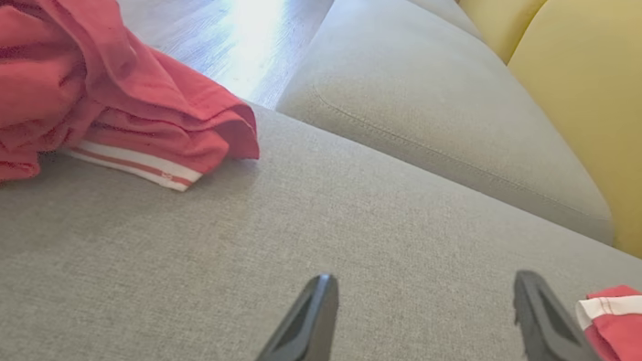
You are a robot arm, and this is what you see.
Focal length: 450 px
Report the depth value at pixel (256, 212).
About 28.4 centimetres.

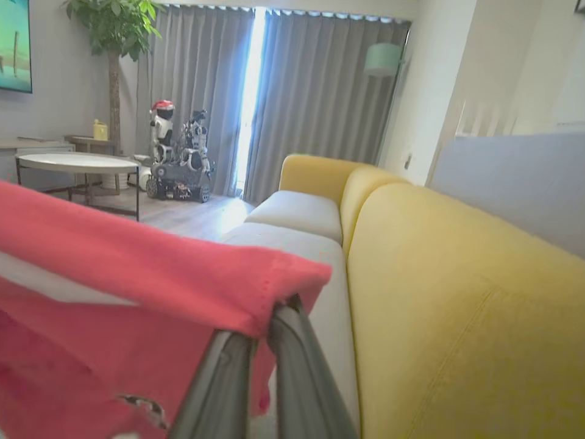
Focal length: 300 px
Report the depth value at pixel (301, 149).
About 362.3 centimetres.

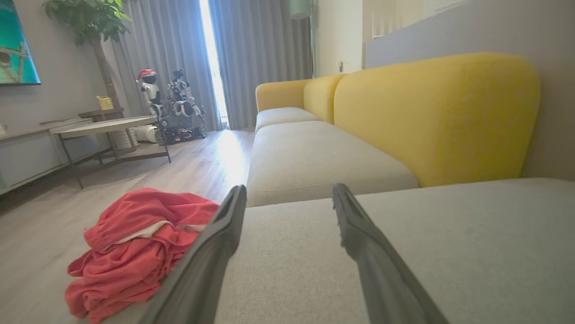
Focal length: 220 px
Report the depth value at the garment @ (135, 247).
About 27.1 centimetres.

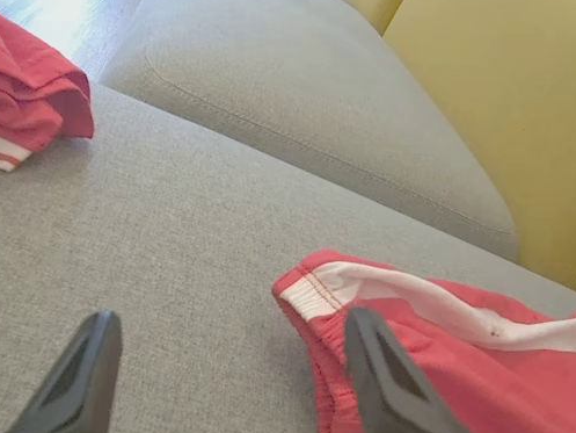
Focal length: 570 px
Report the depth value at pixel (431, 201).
About 70.5 centimetres.

